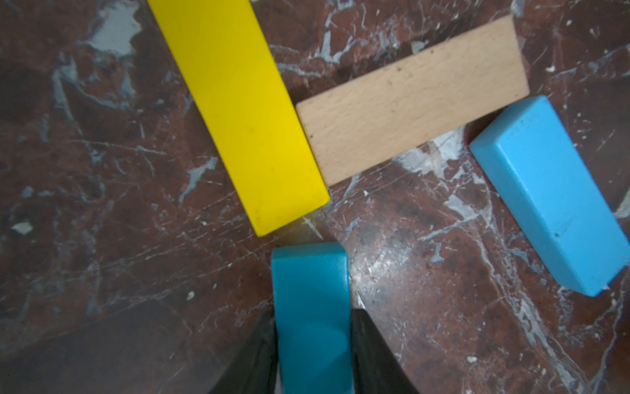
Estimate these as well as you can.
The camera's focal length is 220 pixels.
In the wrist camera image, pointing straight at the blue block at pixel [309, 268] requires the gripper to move up.
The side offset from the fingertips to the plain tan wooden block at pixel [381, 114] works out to 2.5 centimeters to the right.
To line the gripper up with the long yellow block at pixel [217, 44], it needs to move 3.2 centimeters to the left.
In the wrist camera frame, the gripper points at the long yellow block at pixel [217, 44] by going up.
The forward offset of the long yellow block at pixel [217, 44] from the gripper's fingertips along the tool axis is 2.4 centimeters.
